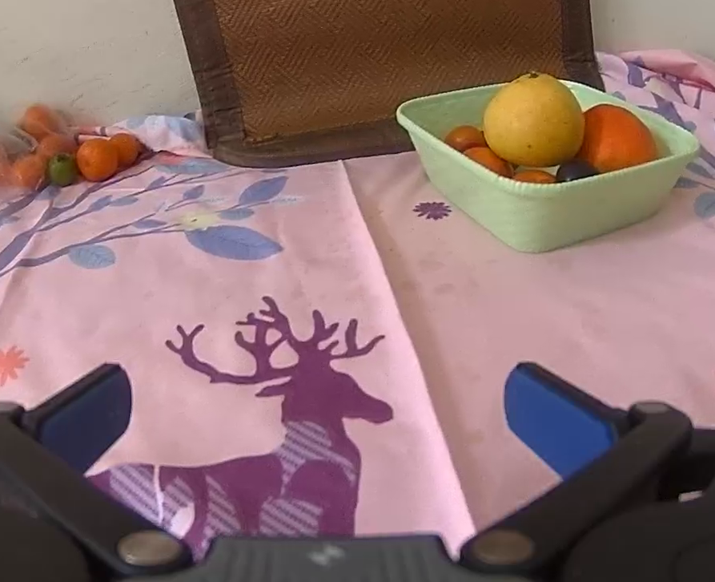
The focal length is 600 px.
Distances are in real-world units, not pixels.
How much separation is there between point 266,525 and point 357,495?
38mm

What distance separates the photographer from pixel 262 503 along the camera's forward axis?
22.5 centimetres

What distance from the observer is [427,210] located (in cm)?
39.6

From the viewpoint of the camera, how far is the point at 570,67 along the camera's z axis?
543 millimetres

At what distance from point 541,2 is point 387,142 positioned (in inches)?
8.33

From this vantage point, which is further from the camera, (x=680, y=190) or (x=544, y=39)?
(x=544, y=39)

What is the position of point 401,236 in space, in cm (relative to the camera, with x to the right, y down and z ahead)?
(2.8, -3.4, 37.2)

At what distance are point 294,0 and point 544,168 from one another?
28.2 centimetres

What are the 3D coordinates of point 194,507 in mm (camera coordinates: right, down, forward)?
(-64, 88, 223)

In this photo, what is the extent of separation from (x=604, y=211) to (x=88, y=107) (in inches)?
18.66

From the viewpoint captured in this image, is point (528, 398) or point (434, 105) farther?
point (434, 105)

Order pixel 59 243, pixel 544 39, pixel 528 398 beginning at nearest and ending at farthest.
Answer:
pixel 528 398, pixel 59 243, pixel 544 39

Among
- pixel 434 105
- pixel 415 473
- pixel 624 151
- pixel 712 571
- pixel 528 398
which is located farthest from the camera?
pixel 434 105

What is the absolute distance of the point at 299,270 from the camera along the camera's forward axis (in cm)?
34.9

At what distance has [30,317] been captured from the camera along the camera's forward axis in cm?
32.2

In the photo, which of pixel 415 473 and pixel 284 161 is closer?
pixel 415 473

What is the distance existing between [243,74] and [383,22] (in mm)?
138

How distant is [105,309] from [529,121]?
0.275 metres

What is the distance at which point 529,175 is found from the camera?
34.8 centimetres

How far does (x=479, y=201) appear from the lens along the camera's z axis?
35.6 centimetres

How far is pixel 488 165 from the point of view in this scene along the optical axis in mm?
360

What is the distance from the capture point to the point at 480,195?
34.5 cm

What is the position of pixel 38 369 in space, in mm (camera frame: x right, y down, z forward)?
(-169, 46, 285)
